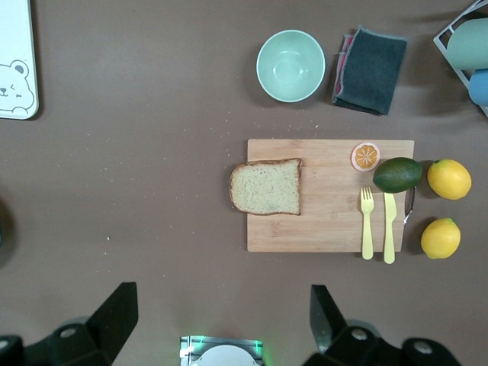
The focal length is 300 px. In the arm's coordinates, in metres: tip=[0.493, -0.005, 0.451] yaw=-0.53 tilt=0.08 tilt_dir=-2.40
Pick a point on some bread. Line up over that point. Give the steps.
Bread: pixel (264, 186)
Where the gripper would land: (242, 174)
Offset right in the image ≈ 0.043 m
Offset up in the image ≈ -0.024 m
Image right, in the arm's axes = (cos(yaw), sin(yaw)) = (cos(-0.53), sin(-0.53)) = (0.863, -0.506)
Image up, in the arm's axes = (-sin(yaw), cos(yaw)) = (0.506, 0.863)
Move = offset right · image right + offset up · image up = 0.043 · (0.863, -0.506) + (-0.024) · (0.506, 0.863) = (0.025, -0.042) m
New position = tip + move = (0.493, -0.005) + (0.025, -0.042) = (0.518, -0.047) m
Length of the move = √(0.025² + (-0.042)²) = 0.049 m
Lined up already (within 0.02 m)? 0.049 ≥ 0.02, so no
